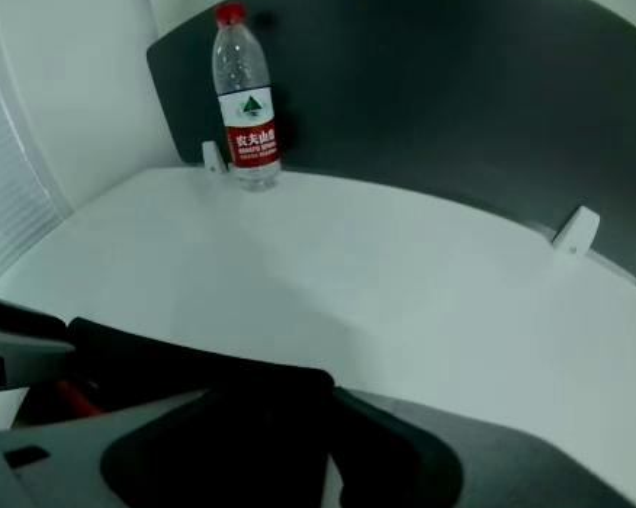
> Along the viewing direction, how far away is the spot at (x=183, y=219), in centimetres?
Depth: 24.7 cm.
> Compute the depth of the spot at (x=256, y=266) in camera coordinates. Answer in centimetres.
Around 17.9 cm.
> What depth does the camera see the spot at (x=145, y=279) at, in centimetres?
16.8 cm or so.
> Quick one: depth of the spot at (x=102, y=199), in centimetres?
I'd say 36.7 cm.
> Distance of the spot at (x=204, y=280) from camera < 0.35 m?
yep
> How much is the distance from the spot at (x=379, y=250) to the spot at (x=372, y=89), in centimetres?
They're about 17.8 cm apart.
